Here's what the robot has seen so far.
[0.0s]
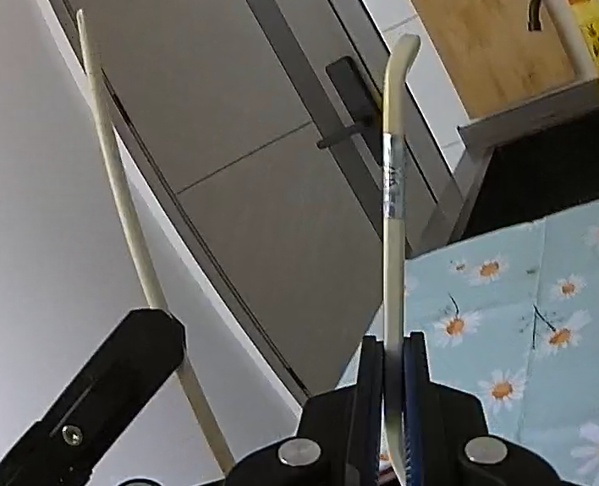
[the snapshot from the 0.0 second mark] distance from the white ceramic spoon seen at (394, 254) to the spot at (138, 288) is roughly 5.2 ft
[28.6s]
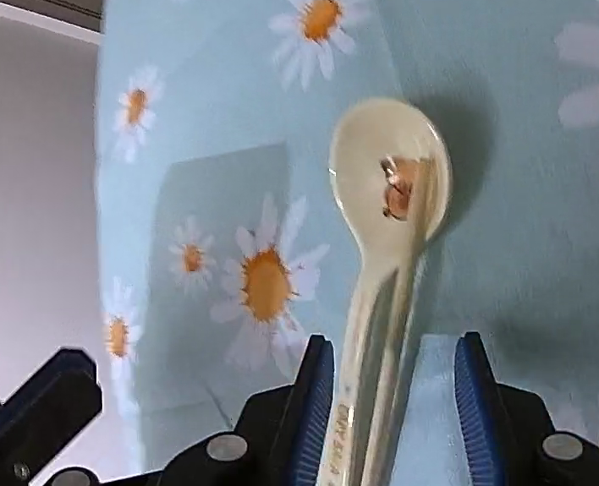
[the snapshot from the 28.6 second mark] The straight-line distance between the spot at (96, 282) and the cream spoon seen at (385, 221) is 4.6 ft.
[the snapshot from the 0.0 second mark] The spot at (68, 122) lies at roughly 5.0 ft from the camera.
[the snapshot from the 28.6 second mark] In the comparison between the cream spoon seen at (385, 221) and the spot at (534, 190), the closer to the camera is the spot at (534, 190).
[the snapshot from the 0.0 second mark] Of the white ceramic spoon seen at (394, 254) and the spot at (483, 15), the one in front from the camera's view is the white ceramic spoon seen at (394, 254).
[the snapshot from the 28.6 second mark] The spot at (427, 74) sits 0.5 ft from the camera.
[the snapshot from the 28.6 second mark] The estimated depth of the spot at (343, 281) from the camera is 0.6 ft.
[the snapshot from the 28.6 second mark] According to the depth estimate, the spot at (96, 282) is 4.6 ft from the camera.
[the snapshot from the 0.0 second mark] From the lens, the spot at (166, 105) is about 4.9 ft away.
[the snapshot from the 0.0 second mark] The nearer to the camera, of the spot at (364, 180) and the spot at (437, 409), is the spot at (437, 409).
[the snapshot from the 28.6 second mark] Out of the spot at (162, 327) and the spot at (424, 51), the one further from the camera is the spot at (162, 327).
